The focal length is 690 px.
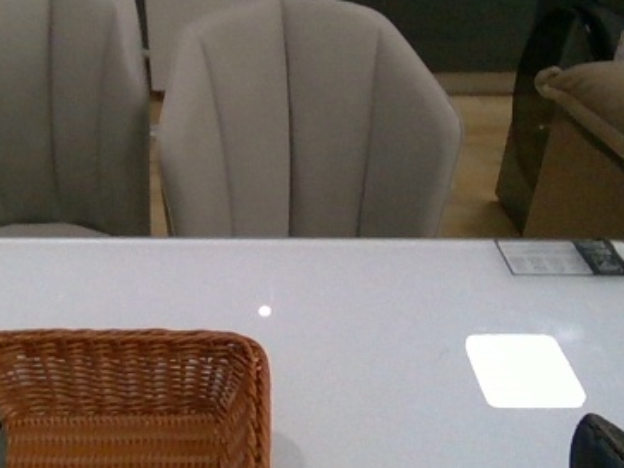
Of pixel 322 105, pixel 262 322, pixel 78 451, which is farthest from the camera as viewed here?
pixel 322 105

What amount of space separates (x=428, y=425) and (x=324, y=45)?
65.9 cm

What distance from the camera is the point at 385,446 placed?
1.762ft

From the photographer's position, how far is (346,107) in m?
1.072

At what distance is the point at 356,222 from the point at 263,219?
15.1 cm

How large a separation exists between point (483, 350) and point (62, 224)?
0.913m

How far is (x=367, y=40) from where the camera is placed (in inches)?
41.75

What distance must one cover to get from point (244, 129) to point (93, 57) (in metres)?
0.304

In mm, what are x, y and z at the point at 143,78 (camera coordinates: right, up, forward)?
(-285, 262, 1148)

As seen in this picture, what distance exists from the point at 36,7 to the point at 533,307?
93.4cm

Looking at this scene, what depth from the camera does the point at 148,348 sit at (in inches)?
20.41

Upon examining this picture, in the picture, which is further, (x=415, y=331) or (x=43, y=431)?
(x=415, y=331)

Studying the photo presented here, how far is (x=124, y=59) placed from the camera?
1.121 meters

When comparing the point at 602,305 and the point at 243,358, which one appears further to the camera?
the point at 602,305

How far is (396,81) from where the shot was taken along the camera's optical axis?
105.9 cm

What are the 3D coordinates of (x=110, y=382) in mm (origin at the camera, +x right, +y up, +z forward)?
(-158, -117, 521)

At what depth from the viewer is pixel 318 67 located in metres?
1.056

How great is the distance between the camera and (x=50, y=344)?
1.683 feet

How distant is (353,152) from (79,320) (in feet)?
1.884

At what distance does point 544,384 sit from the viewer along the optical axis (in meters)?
0.637

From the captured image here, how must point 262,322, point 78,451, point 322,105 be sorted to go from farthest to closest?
point 322,105 → point 262,322 → point 78,451

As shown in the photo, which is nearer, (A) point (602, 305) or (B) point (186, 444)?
(B) point (186, 444)

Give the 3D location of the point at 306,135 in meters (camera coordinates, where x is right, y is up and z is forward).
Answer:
(-0.010, 0.152, 1.079)
